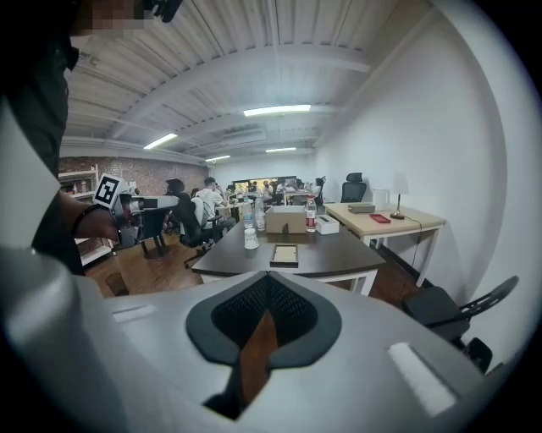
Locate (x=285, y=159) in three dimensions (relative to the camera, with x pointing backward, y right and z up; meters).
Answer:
(-4.841, 0.619, 2.117)

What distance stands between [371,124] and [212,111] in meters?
3.026

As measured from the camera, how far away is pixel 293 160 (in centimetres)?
482.6

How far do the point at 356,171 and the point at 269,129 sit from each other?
2.857 m

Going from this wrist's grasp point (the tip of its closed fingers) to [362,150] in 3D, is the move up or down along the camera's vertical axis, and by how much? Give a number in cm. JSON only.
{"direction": "up", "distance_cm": 106.7}

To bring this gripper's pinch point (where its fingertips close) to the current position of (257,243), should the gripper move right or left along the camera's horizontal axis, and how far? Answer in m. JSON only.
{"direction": "left", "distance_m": 0.054}

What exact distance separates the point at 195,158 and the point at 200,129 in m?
1.929

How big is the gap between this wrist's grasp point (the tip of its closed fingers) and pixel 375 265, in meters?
0.473

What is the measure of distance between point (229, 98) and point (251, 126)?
138.5 cm

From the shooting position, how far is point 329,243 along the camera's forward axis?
1.770 ft

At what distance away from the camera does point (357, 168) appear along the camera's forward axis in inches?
76.34

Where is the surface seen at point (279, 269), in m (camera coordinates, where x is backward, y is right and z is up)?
(-0.410, 0.033, -0.193)

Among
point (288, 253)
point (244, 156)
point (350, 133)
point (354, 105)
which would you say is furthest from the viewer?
point (244, 156)

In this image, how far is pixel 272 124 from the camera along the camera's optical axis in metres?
3.167

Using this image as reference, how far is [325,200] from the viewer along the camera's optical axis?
3.774m

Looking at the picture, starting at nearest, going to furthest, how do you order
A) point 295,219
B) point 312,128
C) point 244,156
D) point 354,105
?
point 295,219, point 354,105, point 312,128, point 244,156

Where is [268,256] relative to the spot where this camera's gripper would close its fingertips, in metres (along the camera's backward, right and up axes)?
(-0.385, -0.002, -0.123)

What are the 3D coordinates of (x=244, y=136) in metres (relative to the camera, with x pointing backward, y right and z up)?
(-3.667, -0.822, 2.416)

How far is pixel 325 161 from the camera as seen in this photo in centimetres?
342.1

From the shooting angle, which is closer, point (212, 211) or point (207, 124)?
point (212, 211)

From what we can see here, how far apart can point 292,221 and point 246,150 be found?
4.851 metres

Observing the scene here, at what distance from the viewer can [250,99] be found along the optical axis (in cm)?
202.0

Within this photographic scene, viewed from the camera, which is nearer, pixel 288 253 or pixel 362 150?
pixel 288 253

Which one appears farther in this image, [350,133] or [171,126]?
[171,126]

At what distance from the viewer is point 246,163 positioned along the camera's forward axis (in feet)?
16.304

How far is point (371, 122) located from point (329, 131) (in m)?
1.678

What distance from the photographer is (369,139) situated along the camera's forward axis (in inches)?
57.11
